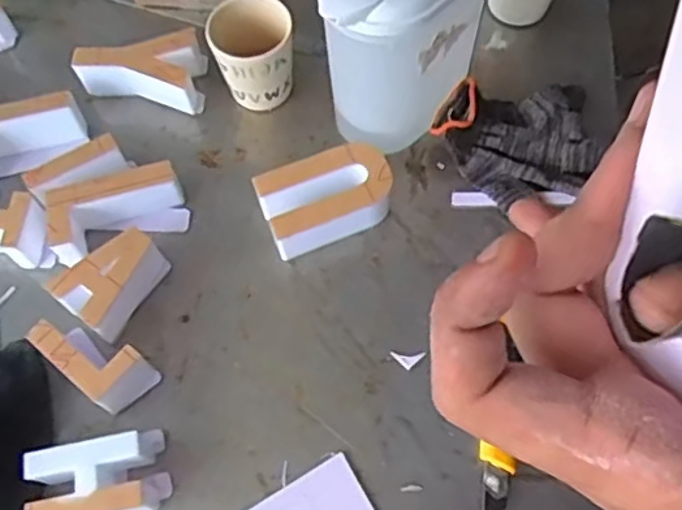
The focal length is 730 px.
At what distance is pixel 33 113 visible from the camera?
66.6 centimetres

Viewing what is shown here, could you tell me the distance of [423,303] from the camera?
0.61 meters

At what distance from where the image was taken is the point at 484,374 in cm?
16.7

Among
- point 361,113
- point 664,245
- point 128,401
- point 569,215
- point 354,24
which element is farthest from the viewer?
point 361,113

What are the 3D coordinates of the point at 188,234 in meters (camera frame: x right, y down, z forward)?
(-0.136, -0.018, 0.648)

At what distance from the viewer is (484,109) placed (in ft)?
2.21

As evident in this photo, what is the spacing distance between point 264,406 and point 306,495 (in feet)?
0.25

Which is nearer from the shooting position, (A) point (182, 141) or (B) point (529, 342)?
(B) point (529, 342)

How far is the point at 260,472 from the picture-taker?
555 millimetres

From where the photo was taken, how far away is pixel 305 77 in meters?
0.71

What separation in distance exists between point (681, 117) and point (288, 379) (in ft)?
1.49

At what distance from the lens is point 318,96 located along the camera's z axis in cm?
69.8

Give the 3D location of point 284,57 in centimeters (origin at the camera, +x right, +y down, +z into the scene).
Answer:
(-5.0, -17.5, 64.6)

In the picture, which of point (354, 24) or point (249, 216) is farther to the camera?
point (249, 216)

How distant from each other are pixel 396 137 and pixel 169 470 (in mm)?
337

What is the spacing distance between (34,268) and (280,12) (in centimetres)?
31.4

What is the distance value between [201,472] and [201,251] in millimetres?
190

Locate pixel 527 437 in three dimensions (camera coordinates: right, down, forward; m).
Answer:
(0.042, 0.041, 0.165)

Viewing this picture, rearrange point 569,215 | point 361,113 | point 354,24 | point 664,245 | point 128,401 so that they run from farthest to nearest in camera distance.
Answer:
point 361,113 → point 128,401 → point 354,24 → point 569,215 → point 664,245

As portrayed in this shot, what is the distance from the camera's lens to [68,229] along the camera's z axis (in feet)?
2.01

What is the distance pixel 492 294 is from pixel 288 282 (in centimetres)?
46.5

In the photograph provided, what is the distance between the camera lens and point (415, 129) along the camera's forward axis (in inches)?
25.72

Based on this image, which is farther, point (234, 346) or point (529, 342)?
point (234, 346)
